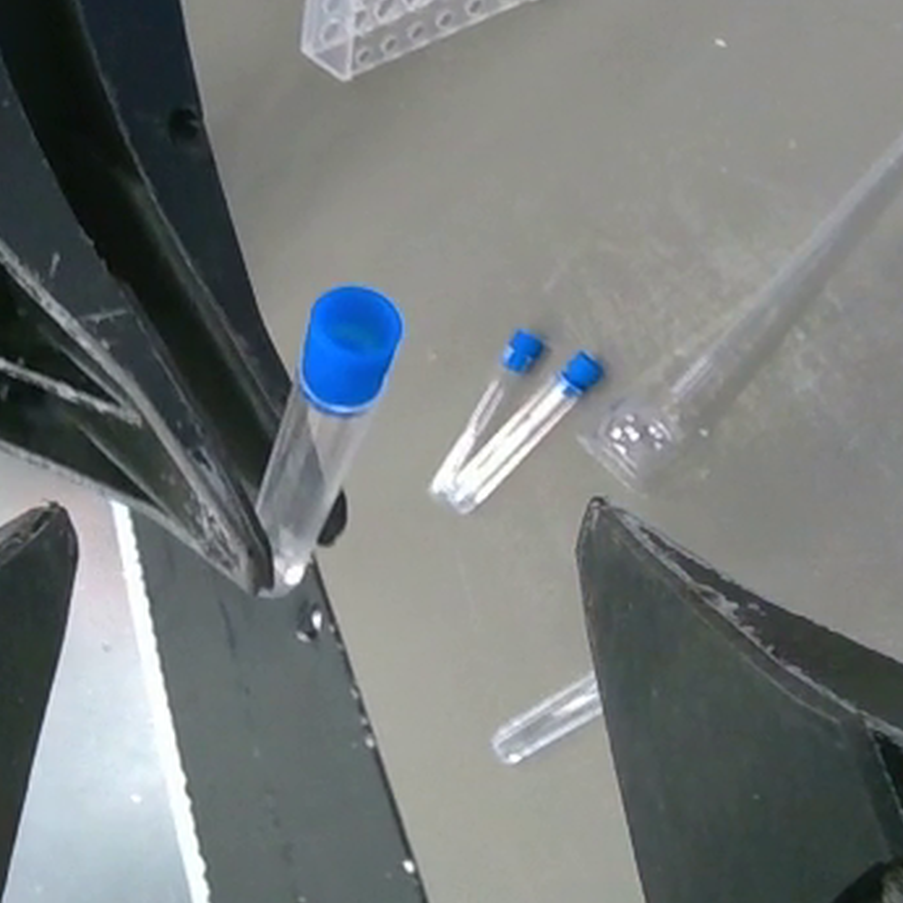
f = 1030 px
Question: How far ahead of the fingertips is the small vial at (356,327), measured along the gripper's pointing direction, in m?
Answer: about 0.013 metres

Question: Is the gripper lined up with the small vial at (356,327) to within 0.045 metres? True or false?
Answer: true

